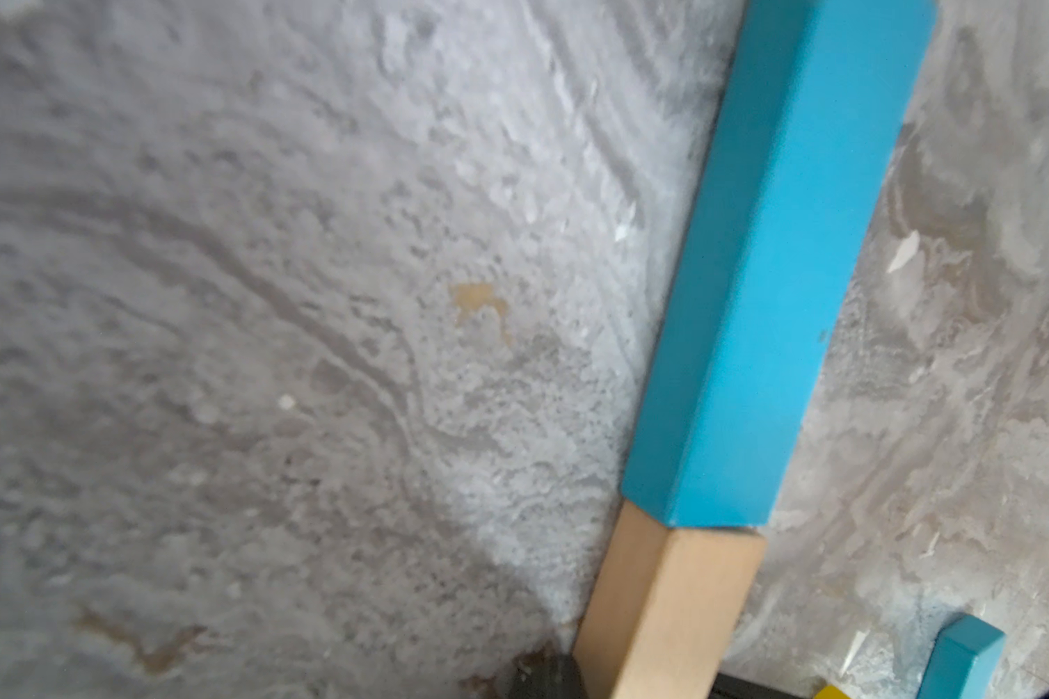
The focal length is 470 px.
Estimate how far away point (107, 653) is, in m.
0.059
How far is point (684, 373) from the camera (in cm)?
8.0
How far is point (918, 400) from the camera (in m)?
0.141
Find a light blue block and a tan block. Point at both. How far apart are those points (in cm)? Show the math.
Light blue block: pixel (833, 45), depth ≈ 6.8 cm
Tan block: pixel (676, 575), depth ≈ 8.5 cm
Offset across the image ≈ 8.0 cm
Depth offset = 8.5 − 6.8 = 1.7 cm
Straight-line distance = √(offset across the image² + depth offset²) = √(8.0² + 1.7²) = 8.2 cm
